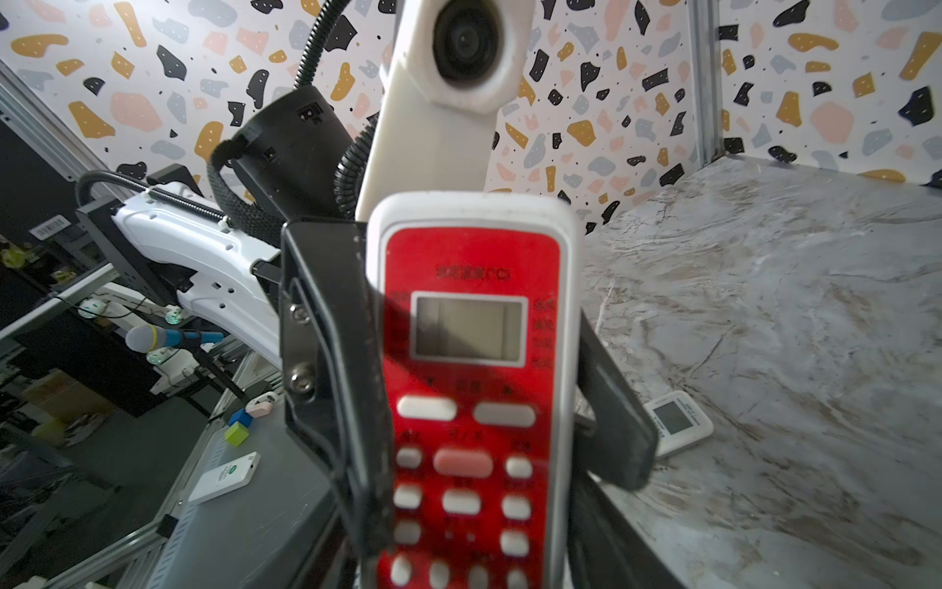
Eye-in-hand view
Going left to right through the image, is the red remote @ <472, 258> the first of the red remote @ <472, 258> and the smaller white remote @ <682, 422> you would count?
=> Yes.
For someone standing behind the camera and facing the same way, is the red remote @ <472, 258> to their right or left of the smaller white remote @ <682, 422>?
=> Left.
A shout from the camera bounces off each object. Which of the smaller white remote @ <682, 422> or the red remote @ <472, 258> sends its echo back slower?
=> The smaller white remote.
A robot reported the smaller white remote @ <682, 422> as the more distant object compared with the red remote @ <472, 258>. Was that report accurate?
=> Yes.
